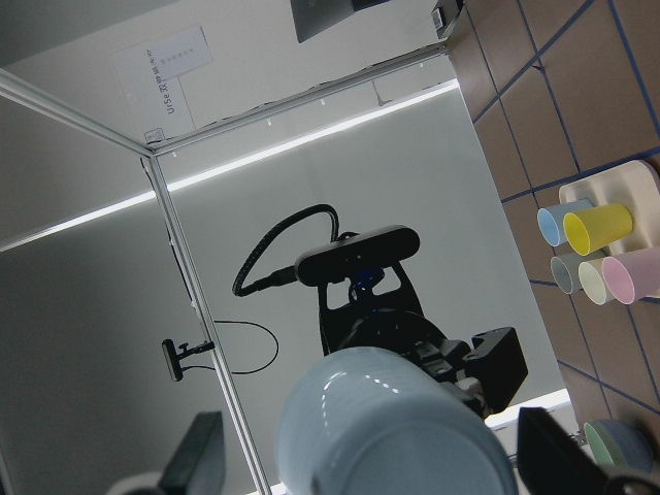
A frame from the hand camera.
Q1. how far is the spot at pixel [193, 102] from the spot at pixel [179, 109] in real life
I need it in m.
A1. About 0.083 m, straight-line.

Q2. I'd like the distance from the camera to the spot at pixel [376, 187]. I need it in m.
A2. The depth is 2.322 m.

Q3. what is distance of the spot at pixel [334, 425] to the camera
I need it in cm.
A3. It's 18.0 cm away.

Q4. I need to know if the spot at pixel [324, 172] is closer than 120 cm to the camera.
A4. nope

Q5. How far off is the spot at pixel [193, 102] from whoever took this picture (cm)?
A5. Depth: 256.9 cm.

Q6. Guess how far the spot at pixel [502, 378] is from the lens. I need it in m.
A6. 0.312 m, roughly.

